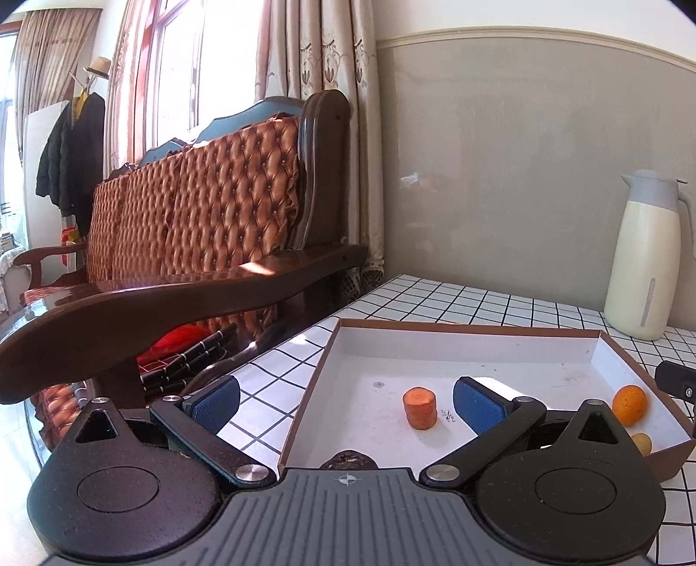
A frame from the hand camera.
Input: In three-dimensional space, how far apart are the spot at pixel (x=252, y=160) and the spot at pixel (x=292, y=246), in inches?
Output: about 9.1 in
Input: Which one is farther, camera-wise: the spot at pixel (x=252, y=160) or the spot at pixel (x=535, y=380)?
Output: the spot at pixel (x=252, y=160)
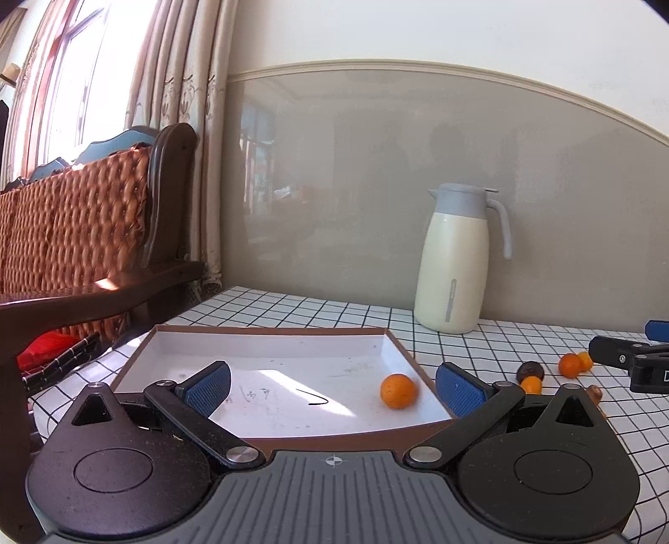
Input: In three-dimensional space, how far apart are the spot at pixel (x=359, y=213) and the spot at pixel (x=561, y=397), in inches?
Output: about 25.0 in
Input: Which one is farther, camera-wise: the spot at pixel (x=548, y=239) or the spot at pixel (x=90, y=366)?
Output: the spot at pixel (x=548, y=239)
